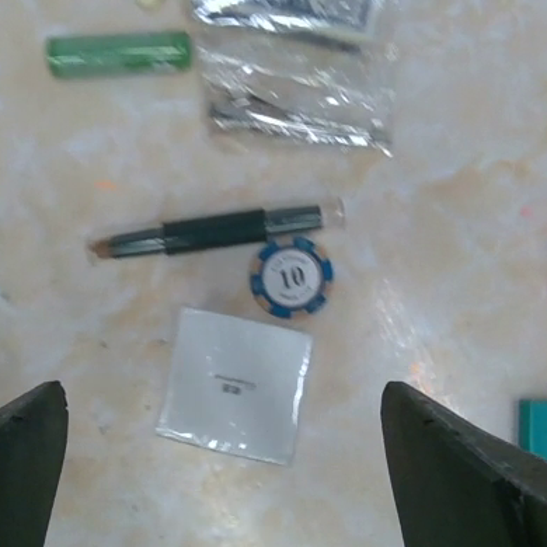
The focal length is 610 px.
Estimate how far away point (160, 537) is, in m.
0.294
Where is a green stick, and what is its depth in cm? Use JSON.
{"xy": [118, 52], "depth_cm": 29.0}
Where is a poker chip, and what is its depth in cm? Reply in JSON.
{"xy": [292, 275], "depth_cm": 29.3}
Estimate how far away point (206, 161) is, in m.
0.301
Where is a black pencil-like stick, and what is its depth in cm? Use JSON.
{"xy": [220, 229], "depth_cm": 28.7}
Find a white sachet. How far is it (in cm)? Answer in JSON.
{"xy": [234, 383], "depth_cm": 24.8}
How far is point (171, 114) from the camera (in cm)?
30.3
